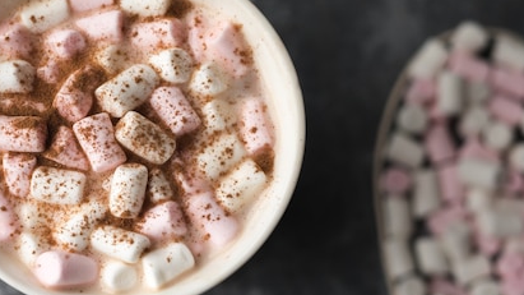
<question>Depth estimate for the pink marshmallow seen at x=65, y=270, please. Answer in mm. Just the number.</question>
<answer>305</answer>
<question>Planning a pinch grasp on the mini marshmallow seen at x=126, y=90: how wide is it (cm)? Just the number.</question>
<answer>0.9</answer>
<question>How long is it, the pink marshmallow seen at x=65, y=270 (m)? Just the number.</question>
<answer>0.016</answer>
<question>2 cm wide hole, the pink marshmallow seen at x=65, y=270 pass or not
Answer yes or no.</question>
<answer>Yes.</answer>
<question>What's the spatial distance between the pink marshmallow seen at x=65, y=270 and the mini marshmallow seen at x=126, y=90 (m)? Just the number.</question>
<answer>0.047</answer>
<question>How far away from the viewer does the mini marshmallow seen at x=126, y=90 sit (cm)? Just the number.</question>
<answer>30.7</answer>
